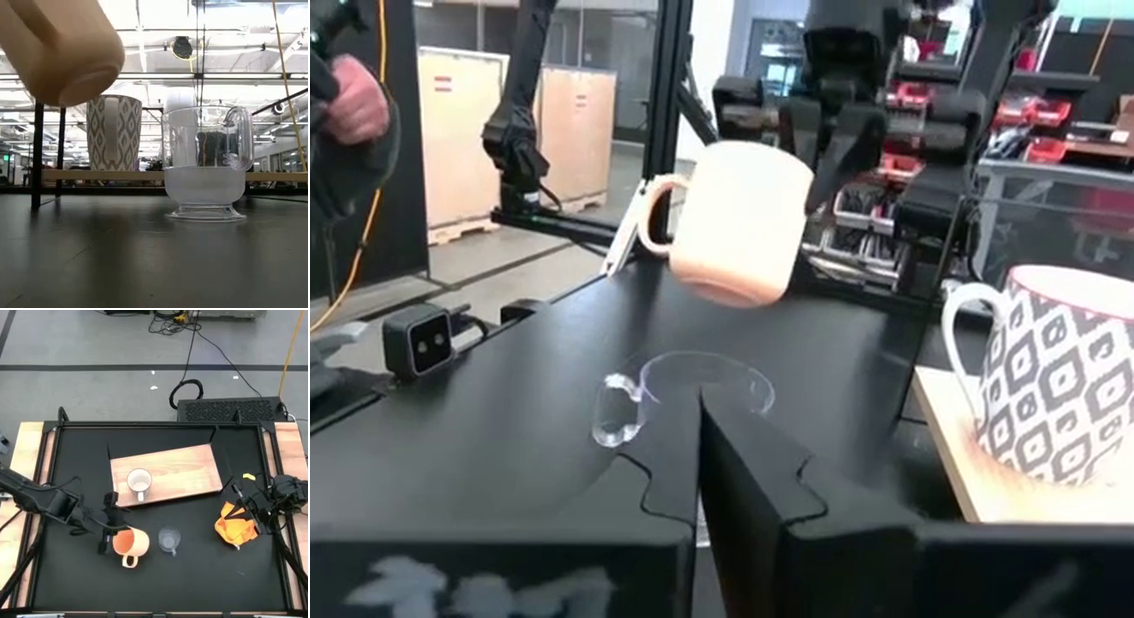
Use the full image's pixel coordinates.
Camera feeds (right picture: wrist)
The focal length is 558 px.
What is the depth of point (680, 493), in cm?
6.4
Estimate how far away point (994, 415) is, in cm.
31.2
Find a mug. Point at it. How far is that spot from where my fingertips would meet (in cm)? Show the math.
Where the fingertips would meet: pixel (695, 405), depth ~ 10.9 cm
Mug: pixel (738, 220), depth ~ 35.5 cm
Ahead = object depth - fingertip depth = 35.5 - 10.9 = 24.6 cm
Right of the fingertips ~ 5.2 cm
Down from the fingertips ~ -7.6 cm
Straight-line distance = sqrt(ahead**2 + right**2 + down**2) = sqrt(24.6**2 + 5.2**2 + (-7.6)**2) = 26.3 cm
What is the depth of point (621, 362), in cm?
49.0
